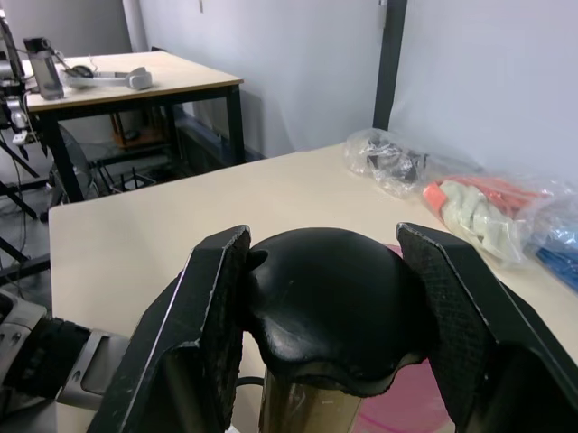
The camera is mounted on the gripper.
In this image, the depth of point 440,189 is roughly 66.3 cm.
From the viewpoint of this photo, the black handle seen at 329,308 is 7.0 cm away.
Of point 213,409 and point 475,222, the camera is closer to point 213,409.
The camera sees point 317,385 at a depth of 6.8 cm.
The depth of point 292,351 is 6.6 cm.
In camera coordinates, point 437,210 has a depth of 64.9 cm.
The z-distance from the camera to point 383,342 is 6.7 cm.
